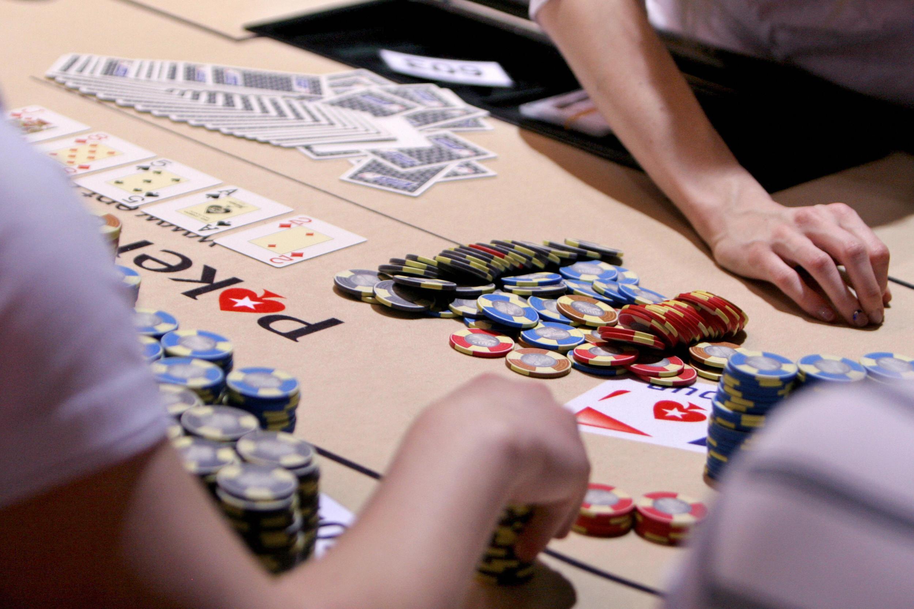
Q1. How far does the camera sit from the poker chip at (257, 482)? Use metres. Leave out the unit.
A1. 0.693

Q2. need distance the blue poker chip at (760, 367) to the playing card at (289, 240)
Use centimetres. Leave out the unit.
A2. 37.3

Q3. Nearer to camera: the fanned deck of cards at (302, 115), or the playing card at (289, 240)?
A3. playing card

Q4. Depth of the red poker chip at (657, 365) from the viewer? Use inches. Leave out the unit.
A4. 36.6

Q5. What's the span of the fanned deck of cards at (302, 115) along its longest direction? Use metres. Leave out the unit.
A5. 0.387

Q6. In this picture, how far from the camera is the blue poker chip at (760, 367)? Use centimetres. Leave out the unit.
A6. 82.5

